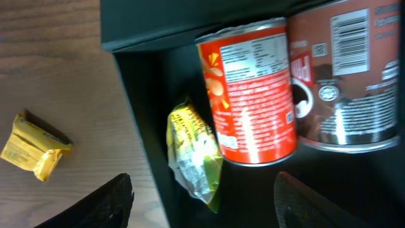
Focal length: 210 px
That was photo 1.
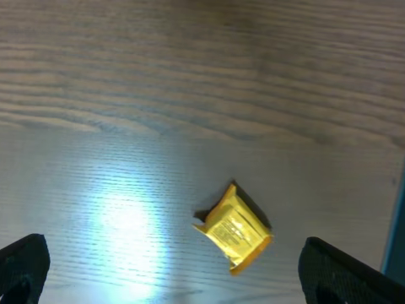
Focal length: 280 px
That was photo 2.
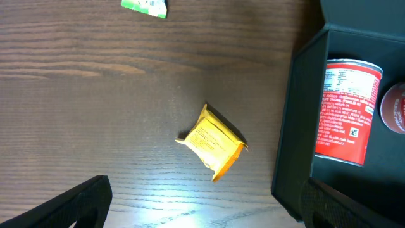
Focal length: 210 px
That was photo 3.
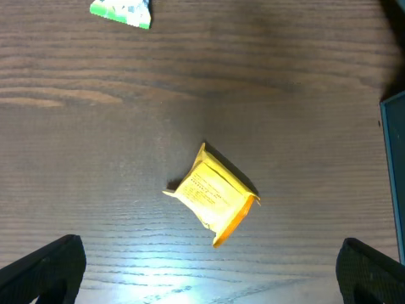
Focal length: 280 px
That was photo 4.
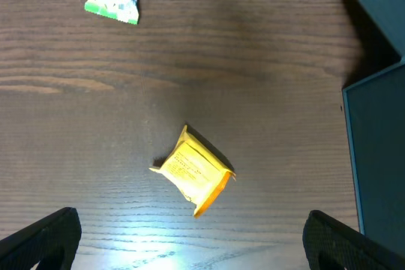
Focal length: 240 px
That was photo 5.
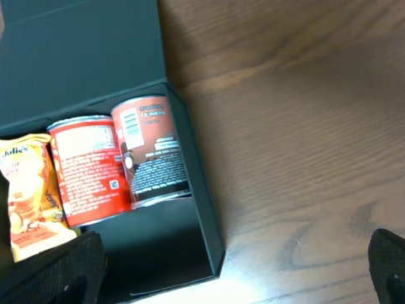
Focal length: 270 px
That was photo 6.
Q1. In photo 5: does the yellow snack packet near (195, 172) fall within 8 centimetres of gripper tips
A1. No.

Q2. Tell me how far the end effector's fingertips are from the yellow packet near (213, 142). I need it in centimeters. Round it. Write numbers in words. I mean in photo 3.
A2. Fifteen centimetres.

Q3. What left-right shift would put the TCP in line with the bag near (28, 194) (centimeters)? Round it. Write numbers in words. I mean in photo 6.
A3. Nineteen centimetres left.

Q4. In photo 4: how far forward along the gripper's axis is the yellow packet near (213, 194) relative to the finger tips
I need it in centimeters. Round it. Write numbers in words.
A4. Thirteen centimetres.

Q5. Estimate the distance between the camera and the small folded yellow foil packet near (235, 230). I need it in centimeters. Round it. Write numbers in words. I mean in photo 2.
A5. Twenty-seven centimetres.

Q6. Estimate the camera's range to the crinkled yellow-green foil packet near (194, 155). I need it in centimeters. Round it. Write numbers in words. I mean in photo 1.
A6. Nineteen centimetres.

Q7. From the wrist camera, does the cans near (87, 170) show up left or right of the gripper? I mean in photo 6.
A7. Left.

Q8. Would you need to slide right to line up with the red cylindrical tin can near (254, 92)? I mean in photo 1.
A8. Yes.

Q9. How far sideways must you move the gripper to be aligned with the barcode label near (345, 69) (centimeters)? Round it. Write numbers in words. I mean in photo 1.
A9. Nine centimetres right.

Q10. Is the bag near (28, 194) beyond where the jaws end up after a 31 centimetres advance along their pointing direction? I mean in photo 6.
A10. No.

